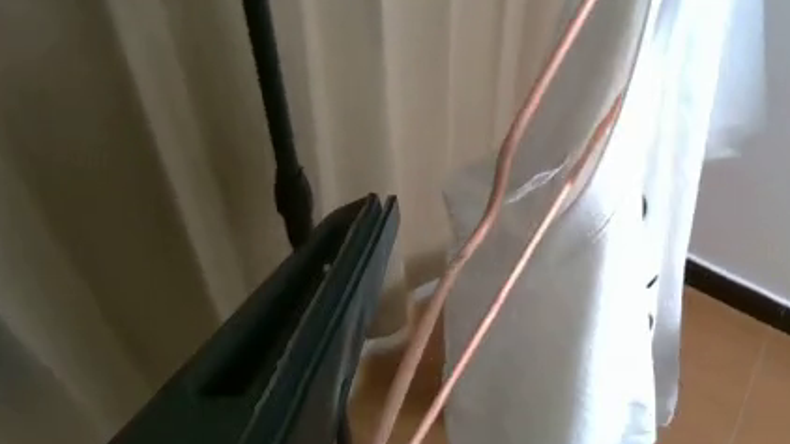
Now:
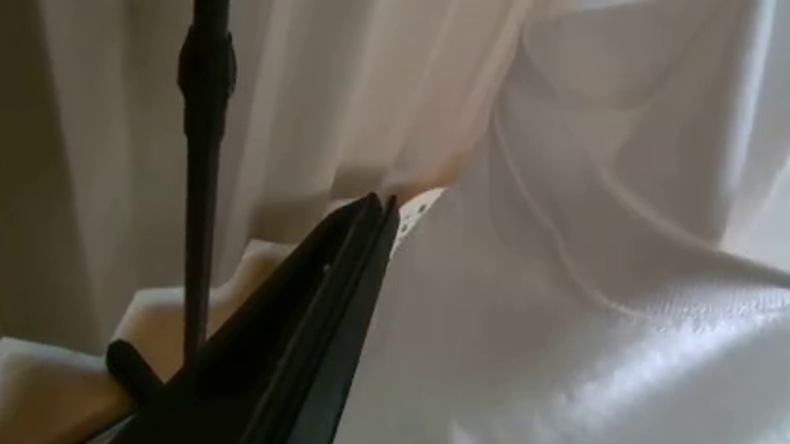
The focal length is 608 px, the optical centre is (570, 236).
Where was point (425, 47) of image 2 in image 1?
[439, 135]
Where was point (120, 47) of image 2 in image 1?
[225, 212]
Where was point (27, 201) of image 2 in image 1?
[193, 348]
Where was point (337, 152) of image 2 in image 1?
[399, 243]
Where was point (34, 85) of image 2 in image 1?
[180, 257]
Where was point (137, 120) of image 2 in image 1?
[249, 263]
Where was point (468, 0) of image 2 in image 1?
[460, 86]
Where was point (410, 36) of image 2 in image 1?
[424, 130]
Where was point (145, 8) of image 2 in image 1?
[234, 178]
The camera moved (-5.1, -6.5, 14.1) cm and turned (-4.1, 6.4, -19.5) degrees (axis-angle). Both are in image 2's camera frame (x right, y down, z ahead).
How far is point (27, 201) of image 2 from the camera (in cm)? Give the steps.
Match in image 1: (193, 348)
Lens distortion: small
With the camera's turn undone = (193, 348) rotated by (4.1, -6.4, 19.5) degrees = (84, 157)
Disparity in x = 84 − 27 = 57 px
Pixels from centre = 84 − 570 = -486 px
Depth = (focal length × move right − pixels from centre × move ahead) / disparity = (608 × (-5.1) − (-486) × 14.1) / 57 = (-3100.8 − (-6852.6)) / 57 = 3751.8 / 57 = 65.8 cm
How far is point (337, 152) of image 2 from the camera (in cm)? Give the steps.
Match in image 1: (399, 243)
Lens distortion: small
With the camera's turn undone = (399, 243) rotated by (4.1, -6.4, 19.5) degrees = (339, 128)
Disparity in y = 128 − 152 = -24 px
Pixels from centre = 128 − 236 = -108 px
Depth = (focal length × move down − pixels from centre × move ahead) / disparity = (608 × (-6.5) − (-108) × 14.1) / (-24) = (-3952 − (-1522.8)) / (-24) = -2429.2 / (-24) = 101.2 cm
